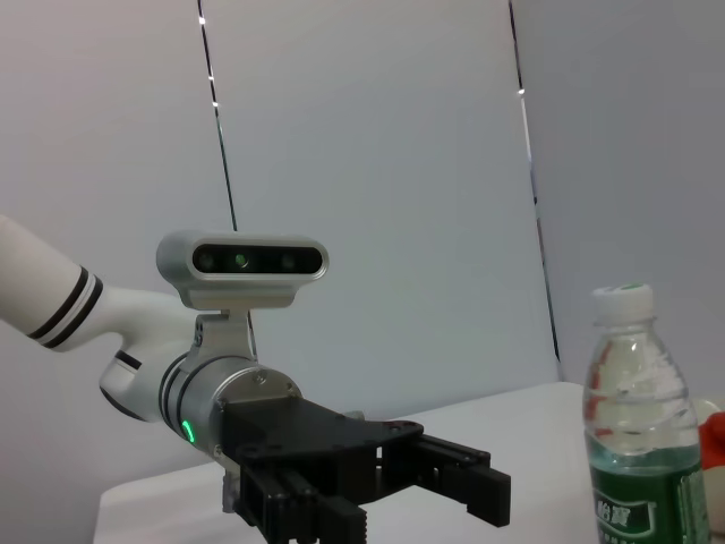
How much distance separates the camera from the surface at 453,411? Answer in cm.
I'd estimate 86.1 centimeters.

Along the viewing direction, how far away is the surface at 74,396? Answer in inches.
30.4 inches or so.

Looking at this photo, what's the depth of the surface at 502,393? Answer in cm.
About 91.8 centimeters from the camera.

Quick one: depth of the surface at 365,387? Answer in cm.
It's 87.8 centimeters away.

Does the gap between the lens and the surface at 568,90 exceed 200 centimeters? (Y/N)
N

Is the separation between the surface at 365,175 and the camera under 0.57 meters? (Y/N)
N

